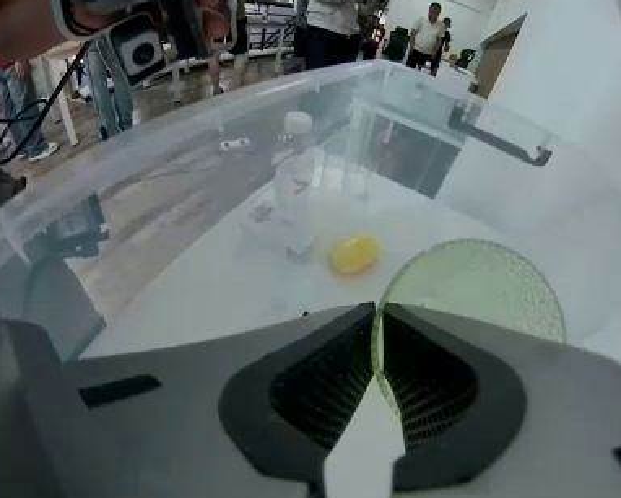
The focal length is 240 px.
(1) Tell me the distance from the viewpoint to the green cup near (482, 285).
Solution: 11.0 cm
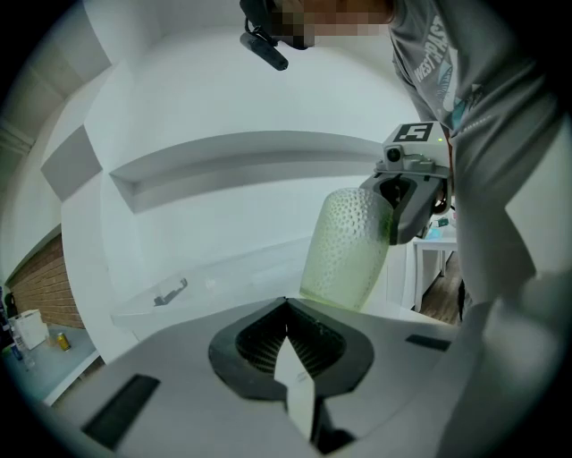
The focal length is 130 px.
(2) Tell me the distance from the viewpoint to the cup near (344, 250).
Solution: 9.2 cm
